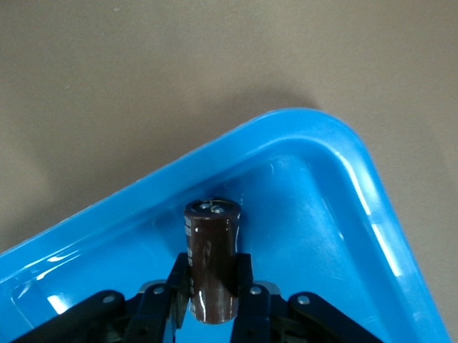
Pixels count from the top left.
1. How wide does the hand have to open to take the dark brown capacitor?
2.4 cm.
2. I'd like the real length of the dark brown capacitor, please.
6.4 cm.
3. Looking at this photo, what's the depth of the dark brown capacitor?
13.4 cm.
